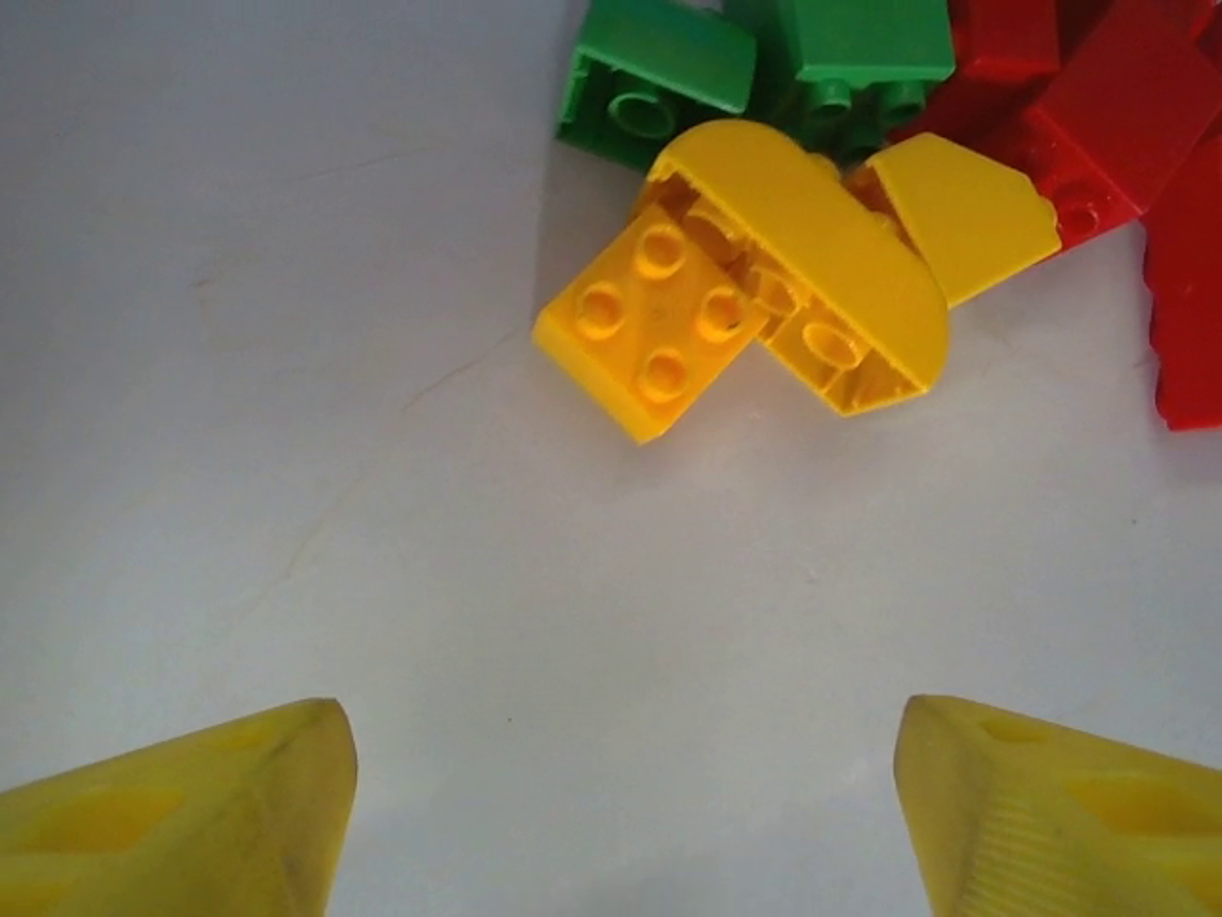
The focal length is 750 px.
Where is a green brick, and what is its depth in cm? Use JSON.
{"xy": [659, 65], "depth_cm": 12.9}
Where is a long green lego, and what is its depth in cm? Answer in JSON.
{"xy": [850, 67], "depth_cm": 13.7}
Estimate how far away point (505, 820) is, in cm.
14.3
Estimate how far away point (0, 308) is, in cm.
13.4
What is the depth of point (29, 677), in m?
0.130
